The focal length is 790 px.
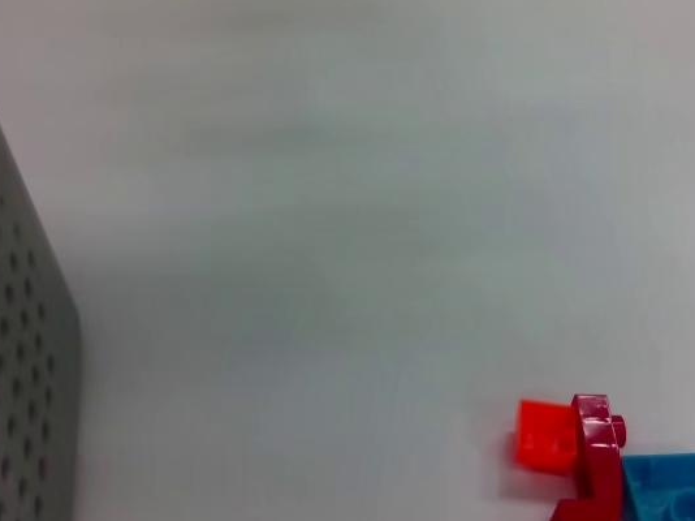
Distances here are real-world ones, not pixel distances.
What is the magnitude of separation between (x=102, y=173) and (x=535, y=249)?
168 mm

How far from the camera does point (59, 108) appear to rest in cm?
33.9

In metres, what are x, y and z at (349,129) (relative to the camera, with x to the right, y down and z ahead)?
(0.001, -0.053, 0.323)

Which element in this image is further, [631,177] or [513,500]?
[631,177]

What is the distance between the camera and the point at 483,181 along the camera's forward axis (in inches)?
11.85

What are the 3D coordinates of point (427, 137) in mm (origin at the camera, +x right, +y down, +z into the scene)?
(32, -49, 318)

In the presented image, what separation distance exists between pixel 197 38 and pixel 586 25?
176 millimetres

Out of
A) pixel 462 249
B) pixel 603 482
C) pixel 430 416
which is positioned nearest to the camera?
pixel 603 482

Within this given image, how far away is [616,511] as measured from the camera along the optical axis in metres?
0.20

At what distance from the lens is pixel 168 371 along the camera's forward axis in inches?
9.90

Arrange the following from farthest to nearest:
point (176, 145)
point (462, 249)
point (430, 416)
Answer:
point (176, 145), point (462, 249), point (430, 416)

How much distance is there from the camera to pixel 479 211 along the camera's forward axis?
291mm

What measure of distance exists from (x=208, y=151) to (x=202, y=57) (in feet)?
0.21

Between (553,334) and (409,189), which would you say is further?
(409,189)

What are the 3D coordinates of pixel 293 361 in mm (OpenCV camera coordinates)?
(-17, 32, 253)

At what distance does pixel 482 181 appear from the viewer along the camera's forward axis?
30.1 centimetres

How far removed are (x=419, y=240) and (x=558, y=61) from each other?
119 millimetres

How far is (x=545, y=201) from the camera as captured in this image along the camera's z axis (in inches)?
11.54

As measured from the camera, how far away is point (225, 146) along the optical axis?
12.57 inches

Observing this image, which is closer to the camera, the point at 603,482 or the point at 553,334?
the point at 603,482

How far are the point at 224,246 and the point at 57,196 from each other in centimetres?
7.3

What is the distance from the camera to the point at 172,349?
257 millimetres

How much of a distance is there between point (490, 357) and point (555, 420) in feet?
0.11
